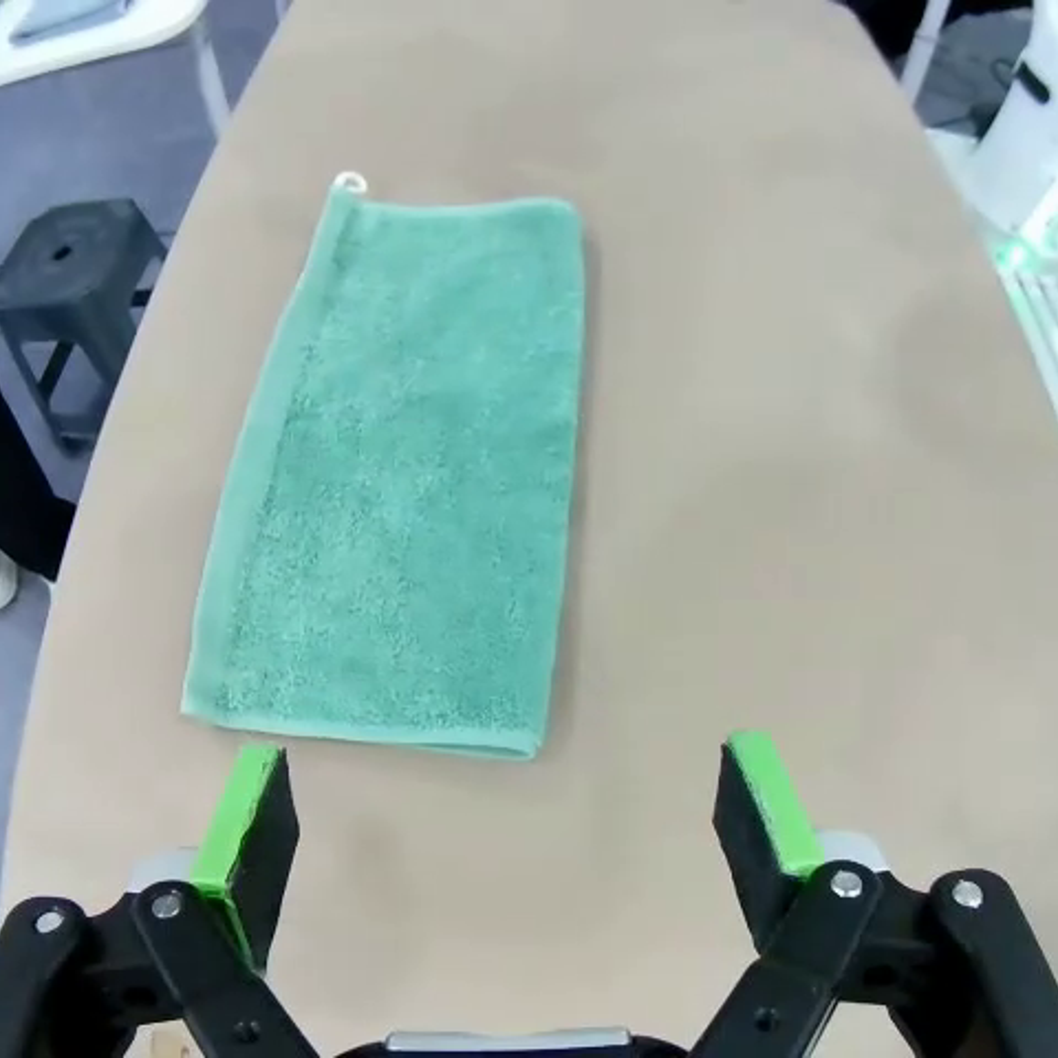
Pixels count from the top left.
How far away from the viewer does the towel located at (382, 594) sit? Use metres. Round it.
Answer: 0.38
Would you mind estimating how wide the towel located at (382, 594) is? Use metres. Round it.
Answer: 0.18
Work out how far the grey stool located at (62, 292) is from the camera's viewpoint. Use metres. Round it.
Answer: 1.14
